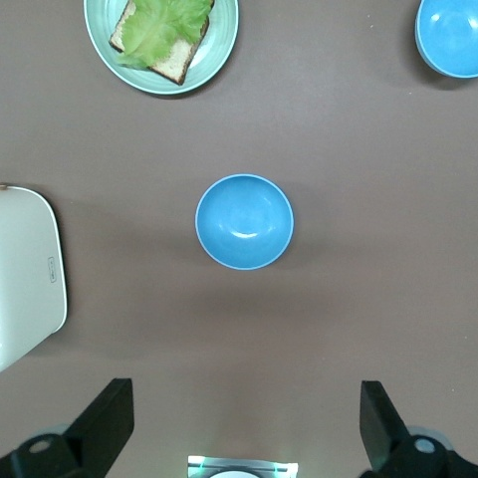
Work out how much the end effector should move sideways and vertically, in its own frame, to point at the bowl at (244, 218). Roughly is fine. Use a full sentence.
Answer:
The alignment correction needed for the bowl at (244, 218) in the end effector's frame is 3 centimeters left and 6 centimeters up.
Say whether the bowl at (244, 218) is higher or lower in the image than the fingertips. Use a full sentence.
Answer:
In the image, the bowl at (244, 218) appears higher than the fingertips.
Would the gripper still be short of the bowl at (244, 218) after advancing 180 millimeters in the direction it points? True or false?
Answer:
True.
